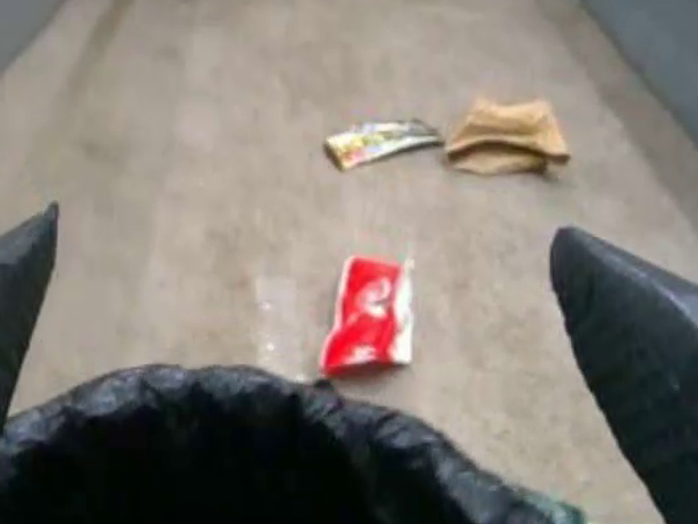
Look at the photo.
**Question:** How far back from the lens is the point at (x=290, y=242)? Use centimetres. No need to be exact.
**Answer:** Approximately 82 cm.

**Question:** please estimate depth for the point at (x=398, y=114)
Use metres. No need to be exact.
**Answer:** Approximately 1.12 m.

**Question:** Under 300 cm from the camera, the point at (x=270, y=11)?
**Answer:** Yes.

